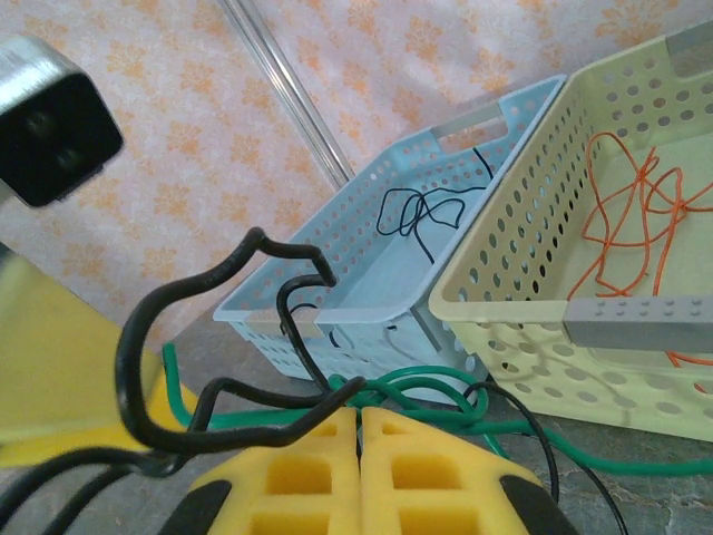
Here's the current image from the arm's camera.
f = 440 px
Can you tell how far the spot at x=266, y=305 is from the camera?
about 0.372 m
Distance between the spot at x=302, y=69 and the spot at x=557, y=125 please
about 0.488 m
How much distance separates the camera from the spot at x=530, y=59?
about 0.425 m
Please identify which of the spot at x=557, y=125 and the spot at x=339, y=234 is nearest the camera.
the spot at x=557, y=125
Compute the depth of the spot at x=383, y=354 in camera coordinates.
about 0.240 m
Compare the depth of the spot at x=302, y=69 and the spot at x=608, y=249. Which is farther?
the spot at x=302, y=69
